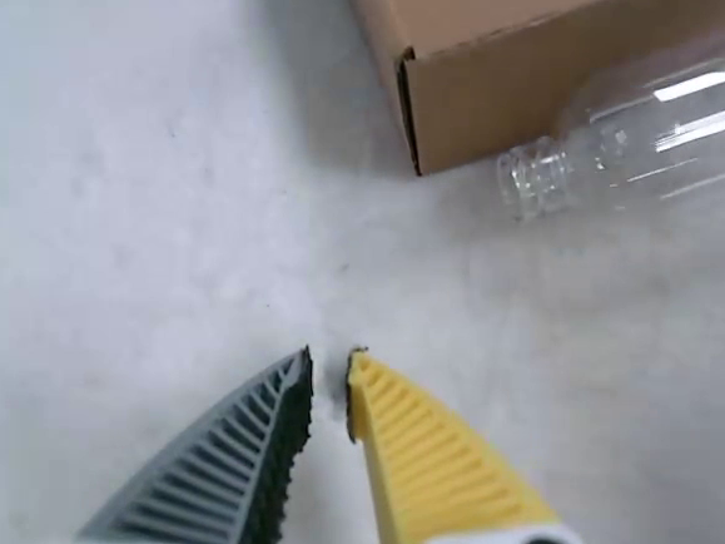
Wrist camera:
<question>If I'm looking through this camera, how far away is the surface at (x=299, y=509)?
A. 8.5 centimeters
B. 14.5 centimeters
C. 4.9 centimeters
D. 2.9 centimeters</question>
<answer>B</answer>
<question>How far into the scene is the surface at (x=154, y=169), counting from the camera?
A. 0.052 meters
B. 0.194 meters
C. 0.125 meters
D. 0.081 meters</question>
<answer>B</answer>
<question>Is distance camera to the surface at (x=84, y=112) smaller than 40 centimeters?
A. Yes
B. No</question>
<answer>A</answer>
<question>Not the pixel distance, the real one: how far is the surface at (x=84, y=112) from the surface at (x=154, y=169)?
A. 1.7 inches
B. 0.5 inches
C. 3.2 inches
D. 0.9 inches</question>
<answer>A</answer>
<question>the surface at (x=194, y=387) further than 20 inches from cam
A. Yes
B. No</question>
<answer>B</answer>
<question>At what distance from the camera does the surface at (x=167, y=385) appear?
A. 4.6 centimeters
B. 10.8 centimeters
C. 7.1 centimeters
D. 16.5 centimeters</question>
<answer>D</answer>
